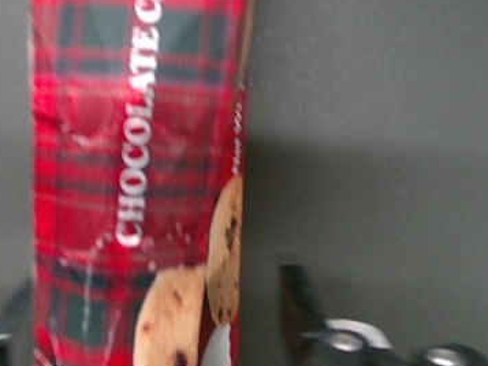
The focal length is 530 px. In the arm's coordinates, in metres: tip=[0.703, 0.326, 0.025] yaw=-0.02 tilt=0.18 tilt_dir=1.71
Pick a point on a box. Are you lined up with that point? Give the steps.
Box: pixel (137, 48)
Spot straight below the gripper: (162, 279)
Offset right in the image ~ 0.005 m (measured parallel to the ground, though from here the point appears left of the landing spot)
Offset up in the image ~ 0.061 m
Image right, in the arm's axes = (cos(yaw), sin(yaw)) = (cos(-0.02), sin(-0.02)) = (1.000, -0.020)
Image up, in the arm's axes = (-sin(yaw), cos(yaw)) = (0.020, 1.000)
Move = offset right * image right + offset up * image up = 0.005 * (1.000, -0.020) + 0.061 * (0.020, 1.000) = (0.006, 0.061) m
Target = tip + move = (0.703, 0.326) + (0.006, 0.061) = (0.709, 0.387) m
Length of the move = sqrt(0.006**2 + 0.061**2) = 0.061 m
Lined up (within 0.02 m)? 0.061 >= 0.02, so no
